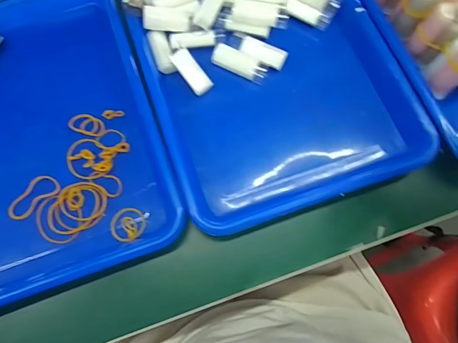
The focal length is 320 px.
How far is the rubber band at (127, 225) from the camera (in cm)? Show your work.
Edge pixels: (110, 225), (146, 225)
Physical span ≈ 3.6 cm
Span in the image = 146 − 110 = 36 px
Distance = focal length × physical span ÷ span in the image = 320 × 3.6 ÷ 36 = 32.0 cm
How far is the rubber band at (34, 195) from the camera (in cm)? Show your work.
Edge pixels: (8, 216), (56, 179)
Physical span ≈ 6.0 cm
Span in the image = √((56 − 8)² + (216 − 179)²) = 61 px
Distance = focal length × physical span ÷ span in the image = 320 × 6.0 ÷ 61 = 31.5 cm
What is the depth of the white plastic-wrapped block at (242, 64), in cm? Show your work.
Edge pixels: (212, 51), (264, 75)
Physical span ≈ 6.2 cm
Span in the image = √((264 − 212)² + (75 − 51)²) = 57 px
Distance = focal length × physical span ÷ span in the image = 320 × 6.2 ÷ 57 = 34.8 cm
